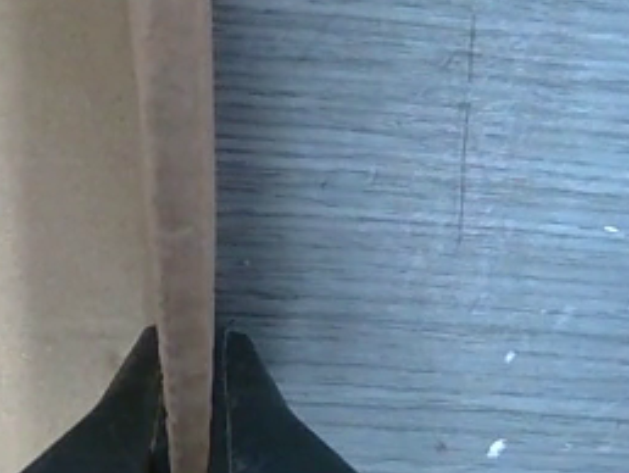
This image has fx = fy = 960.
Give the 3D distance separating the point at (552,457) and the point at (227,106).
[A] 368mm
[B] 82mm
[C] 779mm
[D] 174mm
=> [B] 82mm
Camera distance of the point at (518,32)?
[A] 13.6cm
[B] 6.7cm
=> [A] 13.6cm
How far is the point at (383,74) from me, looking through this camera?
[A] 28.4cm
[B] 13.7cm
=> [B] 13.7cm
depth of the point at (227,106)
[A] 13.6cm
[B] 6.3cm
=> [A] 13.6cm
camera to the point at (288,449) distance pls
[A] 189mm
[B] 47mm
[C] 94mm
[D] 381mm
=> [C] 94mm
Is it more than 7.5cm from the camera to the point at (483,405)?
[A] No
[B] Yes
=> [B] Yes
